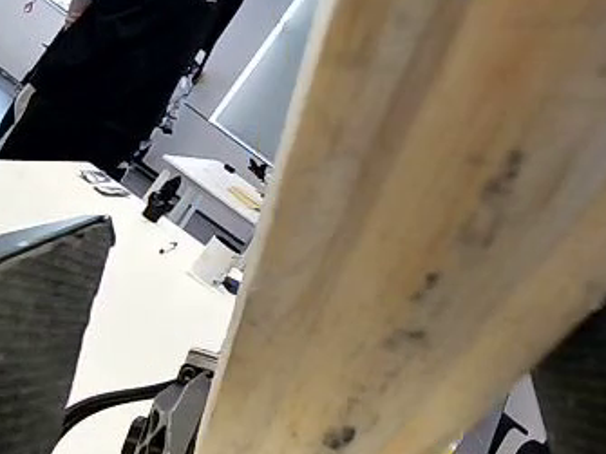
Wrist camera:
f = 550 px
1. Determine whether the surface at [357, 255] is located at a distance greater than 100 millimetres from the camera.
No.
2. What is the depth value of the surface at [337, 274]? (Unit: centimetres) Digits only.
7.0
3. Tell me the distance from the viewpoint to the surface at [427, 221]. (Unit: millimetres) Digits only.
61
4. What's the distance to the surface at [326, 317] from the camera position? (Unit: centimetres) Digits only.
7.5
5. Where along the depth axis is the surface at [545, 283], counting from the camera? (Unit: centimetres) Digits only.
6.5
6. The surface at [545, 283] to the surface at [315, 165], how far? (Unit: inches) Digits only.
1.2
